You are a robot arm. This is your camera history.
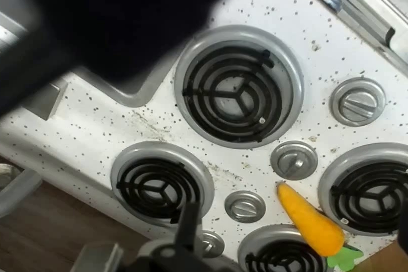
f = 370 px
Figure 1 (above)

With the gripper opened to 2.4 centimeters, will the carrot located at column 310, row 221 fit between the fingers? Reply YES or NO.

NO

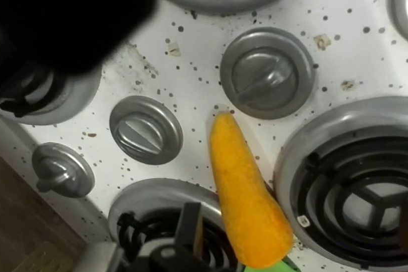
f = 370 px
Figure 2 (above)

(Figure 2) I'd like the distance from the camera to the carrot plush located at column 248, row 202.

23.5 centimeters

